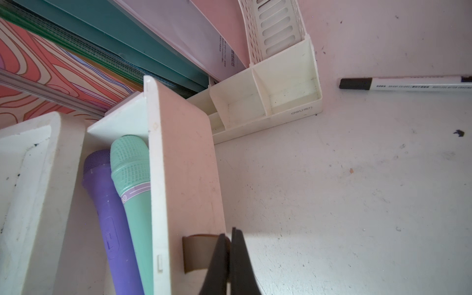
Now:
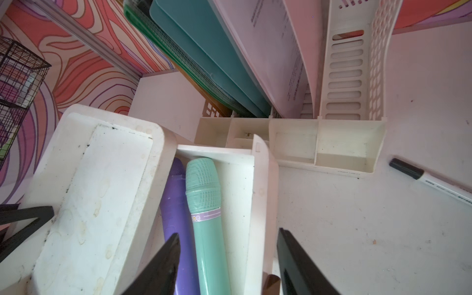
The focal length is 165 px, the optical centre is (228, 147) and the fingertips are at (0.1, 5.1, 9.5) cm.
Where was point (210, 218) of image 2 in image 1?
[138, 193]
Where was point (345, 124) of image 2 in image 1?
[276, 61]
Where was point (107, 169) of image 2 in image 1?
[31, 188]
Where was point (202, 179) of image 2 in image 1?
[122, 155]
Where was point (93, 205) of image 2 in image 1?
[17, 230]
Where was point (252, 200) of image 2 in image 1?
[150, 140]
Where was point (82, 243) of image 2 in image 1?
[6, 277]
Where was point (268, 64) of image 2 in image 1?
[178, 28]
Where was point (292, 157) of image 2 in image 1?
[247, 120]
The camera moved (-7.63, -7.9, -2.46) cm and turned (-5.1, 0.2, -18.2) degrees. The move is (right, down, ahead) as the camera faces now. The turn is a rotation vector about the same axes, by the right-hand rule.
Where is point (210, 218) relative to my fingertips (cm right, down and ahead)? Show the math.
Same point in image 1: (138, 193)
Lens distortion: small
Corrected for the turn = (138, 193) rotated by (5.1, -0.2, 18.2) degrees = (131, 148)
Shift in x = 131 - 210 = -79 px
Pixels from centre = 131 - 228 = -97 px
Depth = (focal length * move right - pixels from centre * move ahead) / shift = (165 * (-7.63) - (-97) * (-2.46)) / (-79) = (-1258.95 - 238.62) / (-79) = -1497.57 / (-79) = 19.0 cm
Right of the camera ~ -2.1 cm
Down from the camera ~ 7.6 cm
Offset = (right, down, depth) - fingertips = (-2.1, 7.6, 19.0) - (0.1, 5.1, 9.5) = (-2.2, 2.5, 9.5) cm
Would the fingertips close on that exact spot? no
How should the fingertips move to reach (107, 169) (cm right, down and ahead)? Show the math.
Same point in image 1: (31, 188)
Lens distortion: small
Corrected for the turn = (31, 188) rotated by (5.1, -0.2, 18.2) degrees = (29, 110)
Shift in x = 29 - 107 = -78 px
Pixels from centre = 29 - 228 = -199 px
Depth = (focal length * move right - pixels from centre * move ahead) / shift = (165 * (-7.63) - (-199) * (-2.46)) / (-78) = (-1258.95 - 489.54) / (-78) = -1748.49 / (-78) = 22.4 cm
Right of the camera ~ -16.4 cm
Down from the camera ~ 2.8 cm
Offset = (right, down, depth) - fingertips = (-16.4, 2.8, 22.4) - (0.1, 5.1, 9.5) = (-16.5, -2.3, 12.9) cm
Would the fingertips close on that exact spot? no
